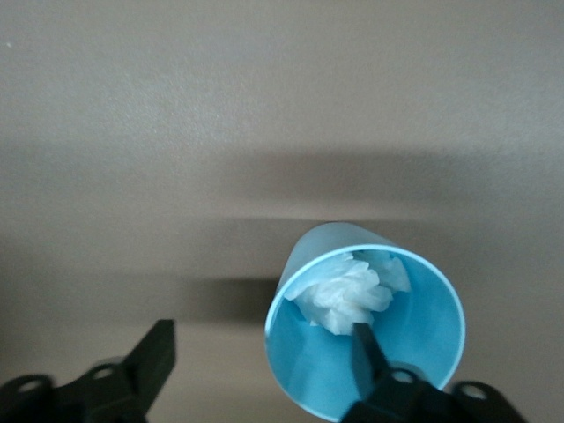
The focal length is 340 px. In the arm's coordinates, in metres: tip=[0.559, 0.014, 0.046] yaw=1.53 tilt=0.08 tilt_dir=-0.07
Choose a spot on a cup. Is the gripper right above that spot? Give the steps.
Cup: pixel (419, 330)
Going straight down, the gripper lands at: (268, 301)
Error right in the image ≈ 0.074 m
Error up in the image ≈ 0.008 m, after correcting for the viewing angle (in raw pixels, the point is below the landing spot)
Image right, in the arm's axes = (cos(yaw), sin(yaw)) = (cos(1.53), sin(1.53)) = (0.041, 0.999)
Image up, in the arm's axes = (-sin(yaw), cos(yaw)) = (-0.999, 0.041)
Move = error right × image right + error up × image up = 0.074 × (0.041, 0.999) + 0.008 × (-0.999, 0.041) = (-0.005, 0.074) m
Target = tip + move = (0.559, 0.014) + (-0.005, 0.074) = (0.554, 0.088) m
Length of the move = √((-0.005)² + 0.074²) = 0.074 m
Lined up (within 0.02 m)? 0.074 ≥ 0.02, so no
